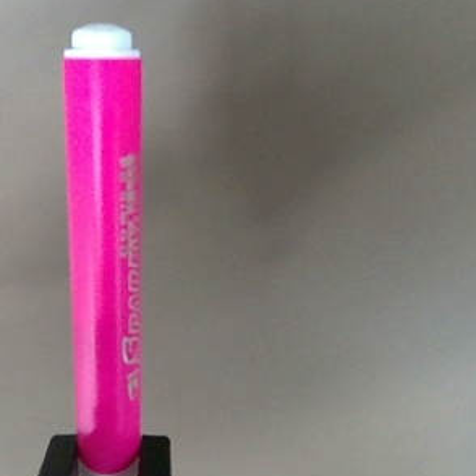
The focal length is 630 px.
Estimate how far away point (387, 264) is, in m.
0.294
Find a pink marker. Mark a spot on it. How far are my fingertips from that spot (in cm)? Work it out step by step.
Where the fingertips would meet: pixel (108, 472), depth ≈ 16.4 cm
Pink marker: pixel (106, 310), depth ≈ 12.6 cm
Ahead = object depth - fingertip depth = 12.6 - 16.4 = -3.8 cm
Right of the fingertips ≈ 0.2 cm
Down from the fingertips ≈ -4.7 cm
Total distance = √(ahead² + right² + down²) = √((-3.8)² + 0.2² + (-4.7)²) = 6.0 cm
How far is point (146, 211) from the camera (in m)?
0.287
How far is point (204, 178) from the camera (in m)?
0.278
